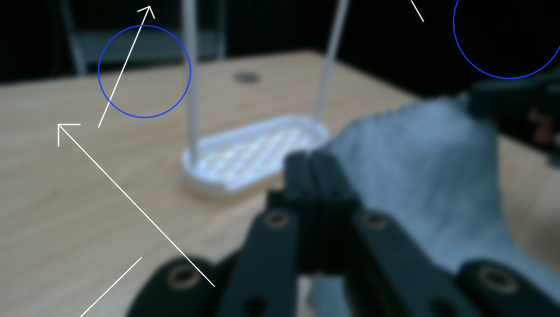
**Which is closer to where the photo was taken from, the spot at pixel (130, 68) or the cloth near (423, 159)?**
cloth near (423, 159)

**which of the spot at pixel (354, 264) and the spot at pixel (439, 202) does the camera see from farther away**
spot at pixel (439, 202)

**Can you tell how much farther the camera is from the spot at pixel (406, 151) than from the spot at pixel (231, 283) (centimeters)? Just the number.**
15.2

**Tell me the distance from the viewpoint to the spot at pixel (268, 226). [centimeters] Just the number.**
6.9

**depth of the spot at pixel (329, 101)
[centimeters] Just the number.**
46.5

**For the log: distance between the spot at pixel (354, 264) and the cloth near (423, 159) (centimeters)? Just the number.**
16.1

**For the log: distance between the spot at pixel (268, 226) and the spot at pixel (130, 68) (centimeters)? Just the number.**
214.0

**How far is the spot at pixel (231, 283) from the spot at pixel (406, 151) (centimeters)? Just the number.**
18.3

